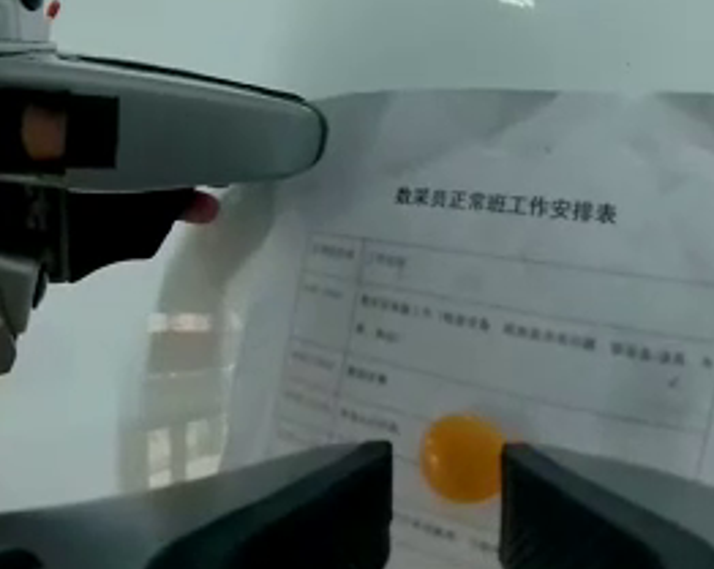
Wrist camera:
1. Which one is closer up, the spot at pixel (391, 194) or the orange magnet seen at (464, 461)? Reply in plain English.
The orange magnet seen at (464, 461), I think.
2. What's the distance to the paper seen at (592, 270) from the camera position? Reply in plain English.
About 4.6 inches from the camera.
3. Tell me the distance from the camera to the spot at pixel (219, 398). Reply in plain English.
7.7 inches or so.
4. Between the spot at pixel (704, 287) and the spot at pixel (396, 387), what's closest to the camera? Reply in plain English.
The spot at pixel (704, 287) is closer.
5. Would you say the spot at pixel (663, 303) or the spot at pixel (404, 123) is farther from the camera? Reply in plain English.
The spot at pixel (404, 123) is further away.
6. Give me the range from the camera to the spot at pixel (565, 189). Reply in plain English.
It's 4.8 inches away.
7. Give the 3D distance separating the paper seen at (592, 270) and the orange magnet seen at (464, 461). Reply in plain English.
~3.0 inches
